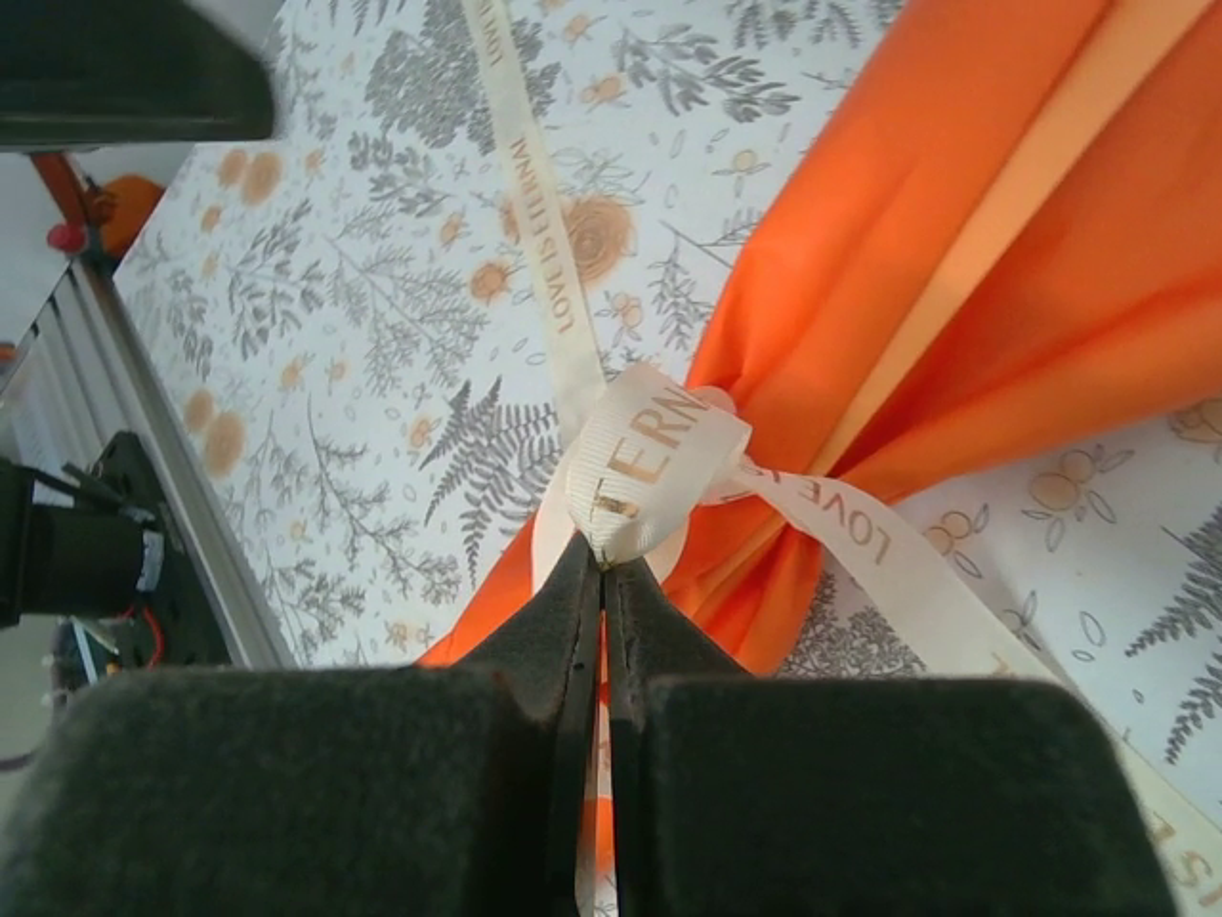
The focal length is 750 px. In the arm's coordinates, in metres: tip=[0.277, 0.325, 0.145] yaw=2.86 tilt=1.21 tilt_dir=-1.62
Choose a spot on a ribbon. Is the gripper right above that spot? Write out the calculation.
Ribbon: at (650, 449)
Spot straight below the gripper: (760, 591)
Gap right in the picture ≈ 0.019 m (measured in the arm's xy plane; from this camera angle, the point appears left of the landing spot)
Gap up in the picture ≈ 0.014 m
Picture right, in the arm's axes = (cos(yaw), sin(yaw)) = (cos(2.86), sin(2.86)) = (-0.961, 0.278)
Picture up, in the arm's axes = (-sin(yaw), cos(yaw)) = (-0.278, -0.961)
Move = gap right * picture right + gap up * picture up = 0.019 * (-0.961, 0.278) + 0.014 * (-0.278, -0.961) = (-0.022, -0.008) m
New position = tip + move = (0.277, 0.325) + (-0.022, -0.008) = (0.255, 0.317) m
Length of the move = sqrt((-0.022)^2 + (-0.008)^2) = 0.023 m
Lined up (within 0.02 m)? 0.023 >= 0.02, so no
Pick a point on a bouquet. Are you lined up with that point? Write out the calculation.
Bouquet: at (955, 249)
Spot straight below the gripper: (760, 591)
Gap right in the picture ≈ 0.065 m
Gap up in the picture ≈ 0.084 m
Picture right, in the arm's axes = (cos(yaw), sin(yaw)) = (cos(2.86), sin(2.86)) = (-0.961, 0.278)
Picture up, in the arm's axes = (-sin(yaw), cos(yaw)) = (-0.278, -0.961)
Move = gap right * picture right + gap up * picture up = 0.065 * (-0.961, 0.278) + 0.084 * (-0.278, -0.961) = (-0.086, -0.063) m
New position = tip + move = (0.277, 0.325) + (-0.086, -0.063) = (0.191, 0.262) m
Length of the move = sqrt((-0.086)^2 + (-0.063)^2) = 0.107 m
Lined up (within 0.02 m)? 0.107 >= 0.02, so no
